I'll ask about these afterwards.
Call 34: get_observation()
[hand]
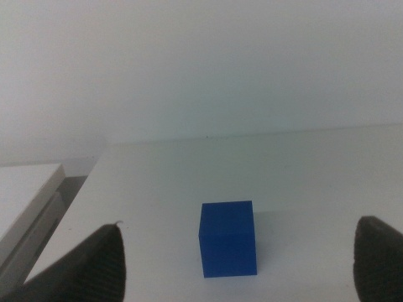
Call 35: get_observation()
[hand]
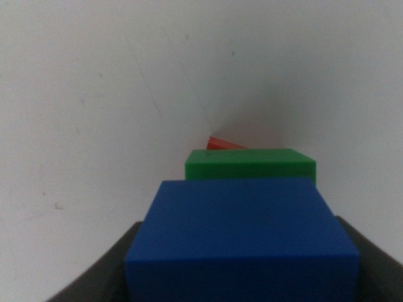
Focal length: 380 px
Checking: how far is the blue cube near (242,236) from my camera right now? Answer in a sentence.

Its depth is about 93 mm.

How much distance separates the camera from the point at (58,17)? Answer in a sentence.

I'd estimate 234 mm.

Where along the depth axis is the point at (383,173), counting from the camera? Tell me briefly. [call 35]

Approximately 234 mm.

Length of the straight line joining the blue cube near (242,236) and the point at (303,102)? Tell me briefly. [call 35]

Around 157 mm, point to point.

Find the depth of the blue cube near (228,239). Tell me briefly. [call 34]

Roughly 337 mm from the viewpoint.

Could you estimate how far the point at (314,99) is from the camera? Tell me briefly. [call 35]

231 mm from the camera.

